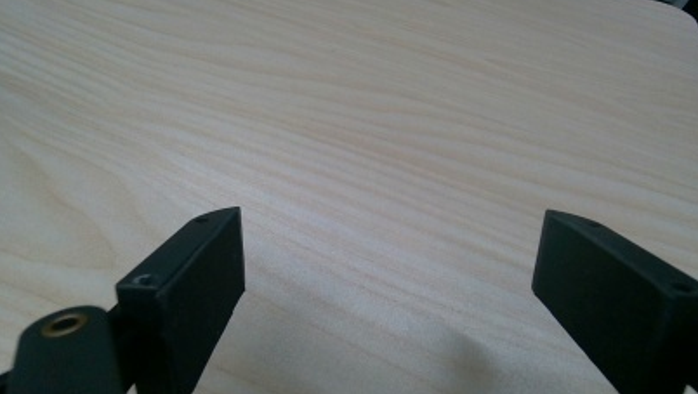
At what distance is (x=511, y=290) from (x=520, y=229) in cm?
2.8

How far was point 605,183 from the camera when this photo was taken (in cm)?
16.6

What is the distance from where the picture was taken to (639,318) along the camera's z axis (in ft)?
0.212

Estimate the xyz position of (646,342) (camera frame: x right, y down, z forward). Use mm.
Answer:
(51, 25, 63)

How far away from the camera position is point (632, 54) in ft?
0.780

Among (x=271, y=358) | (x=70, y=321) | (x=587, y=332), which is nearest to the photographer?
(x=70, y=321)

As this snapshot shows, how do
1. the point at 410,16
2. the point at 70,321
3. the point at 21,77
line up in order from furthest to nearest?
the point at 410,16, the point at 21,77, the point at 70,321

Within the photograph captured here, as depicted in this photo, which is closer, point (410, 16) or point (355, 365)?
point (355, 365)

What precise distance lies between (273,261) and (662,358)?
10.3cm

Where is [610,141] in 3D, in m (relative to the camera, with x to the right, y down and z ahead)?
(0.129, -0.027, 0.184)

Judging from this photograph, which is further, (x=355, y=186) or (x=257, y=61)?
(x=257, y=61)

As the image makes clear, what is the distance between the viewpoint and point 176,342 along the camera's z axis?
0.062m

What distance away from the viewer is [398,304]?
124mm

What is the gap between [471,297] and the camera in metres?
0.128

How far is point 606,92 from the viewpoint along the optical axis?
0.209 metres

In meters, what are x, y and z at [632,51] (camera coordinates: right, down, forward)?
(0.183, -0.094, 0.241)

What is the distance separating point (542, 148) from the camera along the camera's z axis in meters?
0.176

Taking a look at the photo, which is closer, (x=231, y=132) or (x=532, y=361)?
(x=532, y=361)

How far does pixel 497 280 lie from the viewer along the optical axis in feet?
0.435

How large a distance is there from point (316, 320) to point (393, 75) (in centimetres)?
13.6

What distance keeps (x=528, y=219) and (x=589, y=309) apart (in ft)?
0.257

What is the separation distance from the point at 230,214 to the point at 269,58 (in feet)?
0.454

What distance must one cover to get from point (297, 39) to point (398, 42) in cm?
5.8
